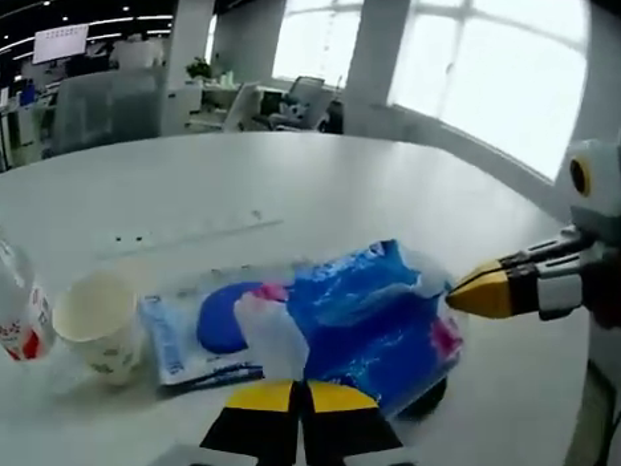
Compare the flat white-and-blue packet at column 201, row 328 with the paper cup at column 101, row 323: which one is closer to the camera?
The paper cup is closer.
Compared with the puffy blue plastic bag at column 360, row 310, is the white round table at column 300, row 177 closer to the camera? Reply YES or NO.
NO
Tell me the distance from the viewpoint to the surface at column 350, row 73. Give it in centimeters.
288.3 cm, roughly.
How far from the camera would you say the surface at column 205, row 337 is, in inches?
Around 9.3 in.
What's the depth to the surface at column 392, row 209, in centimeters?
Somewhere near 55.1 cm.
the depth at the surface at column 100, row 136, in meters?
It's 0.748 m away.
